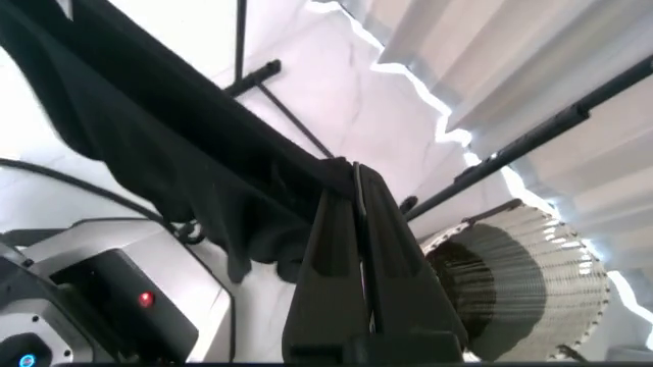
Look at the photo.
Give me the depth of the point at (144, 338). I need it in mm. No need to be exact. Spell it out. Six hundred thirty-seven millimetres.
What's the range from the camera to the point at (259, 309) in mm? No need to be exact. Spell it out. Nine hundred forty-three millimetres.
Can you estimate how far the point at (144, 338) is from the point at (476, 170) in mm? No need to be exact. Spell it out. Seven hundred thirty-five millimetres.
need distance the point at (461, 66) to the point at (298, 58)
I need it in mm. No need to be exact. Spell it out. Six hundred thirty millimetres.
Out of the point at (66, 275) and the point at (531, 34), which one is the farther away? The point at (531, 34).
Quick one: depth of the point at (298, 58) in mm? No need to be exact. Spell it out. One thousand three hundred twenty millimetres.
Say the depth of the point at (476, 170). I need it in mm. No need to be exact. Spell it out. Six hundred fifty-nine millimetres.
